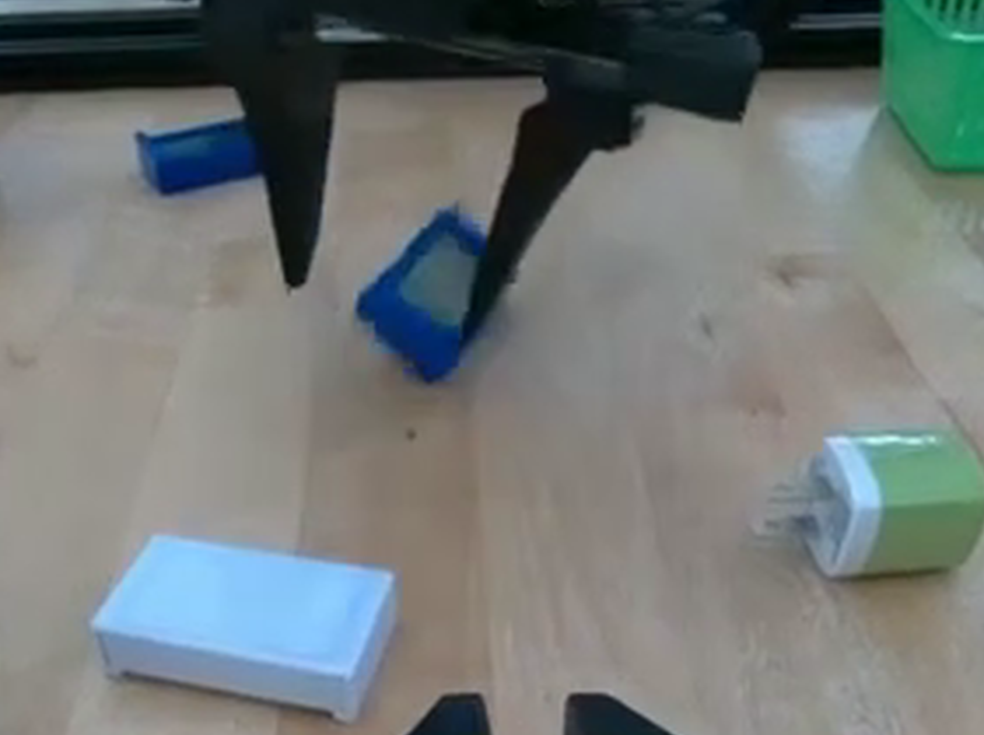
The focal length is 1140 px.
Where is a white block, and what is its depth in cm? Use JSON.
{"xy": [236, 621], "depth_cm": 24.9}
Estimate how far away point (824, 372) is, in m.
0.348
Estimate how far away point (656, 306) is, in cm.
38.3
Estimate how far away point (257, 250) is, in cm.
42.5
